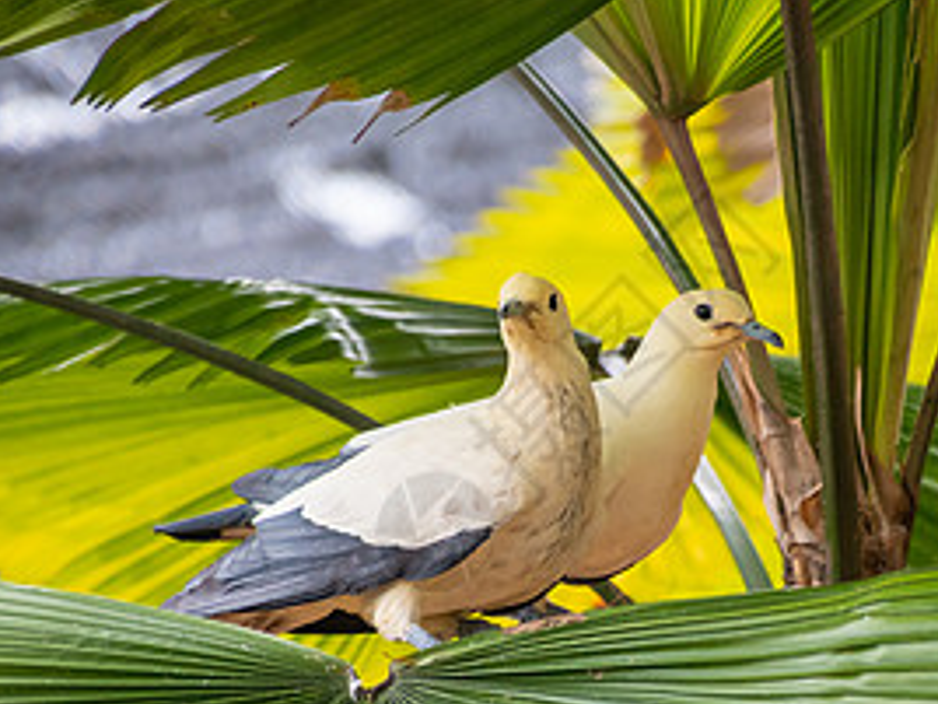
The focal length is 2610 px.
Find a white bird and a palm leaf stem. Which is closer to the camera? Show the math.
White bird: at (421, 506), depth: about 166.4 cm
Palm leaf stem: at (127, 327), depth: about 208.1 cm
Comparison: 166.4 < 208.1
Closer to the camera: white bird
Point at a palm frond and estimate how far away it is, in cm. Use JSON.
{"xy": [736, 8], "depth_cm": 218.6}
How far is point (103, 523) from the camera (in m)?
2.645
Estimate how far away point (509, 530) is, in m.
1.671
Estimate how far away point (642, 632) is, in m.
1.482
